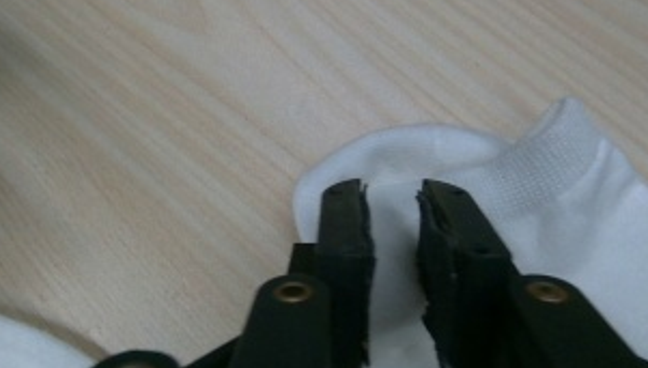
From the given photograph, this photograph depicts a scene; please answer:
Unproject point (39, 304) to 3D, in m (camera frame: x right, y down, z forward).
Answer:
(-0.075, 0.032, 0.128)

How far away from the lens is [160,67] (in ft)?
0.49

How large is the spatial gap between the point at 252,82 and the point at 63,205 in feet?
0.21

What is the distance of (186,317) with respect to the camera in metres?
0.13

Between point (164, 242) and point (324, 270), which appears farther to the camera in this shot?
point (164, 242)

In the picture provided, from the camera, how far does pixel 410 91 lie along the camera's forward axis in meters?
0.15

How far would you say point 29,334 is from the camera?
118 mm

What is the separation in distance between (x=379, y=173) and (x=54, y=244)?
3.63 inches

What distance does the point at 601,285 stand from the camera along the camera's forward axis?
0.11m

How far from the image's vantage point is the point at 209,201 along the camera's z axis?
13.7 cm

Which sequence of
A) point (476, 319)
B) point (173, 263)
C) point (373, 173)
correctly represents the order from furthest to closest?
point (173, 263), point (373, 173), point (476, 319)

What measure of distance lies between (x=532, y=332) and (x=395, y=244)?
43mm

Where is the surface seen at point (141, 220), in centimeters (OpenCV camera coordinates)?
(-5.1, 1.0, 13.5)

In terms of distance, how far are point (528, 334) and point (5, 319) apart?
12.2 cm

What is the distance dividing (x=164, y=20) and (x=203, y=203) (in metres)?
0.07

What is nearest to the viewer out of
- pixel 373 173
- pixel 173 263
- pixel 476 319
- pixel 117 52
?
pixel 476 319

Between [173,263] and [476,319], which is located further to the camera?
[173,263]

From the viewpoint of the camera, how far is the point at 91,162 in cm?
14.0

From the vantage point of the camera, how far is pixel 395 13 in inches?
6.22

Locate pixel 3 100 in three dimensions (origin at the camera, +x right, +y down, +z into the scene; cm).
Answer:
(-9.7, -2.5, 14.7)

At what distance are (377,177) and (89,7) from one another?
0.12m

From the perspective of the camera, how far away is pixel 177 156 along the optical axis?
141 millimetres

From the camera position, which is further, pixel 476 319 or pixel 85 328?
pixel 85 328
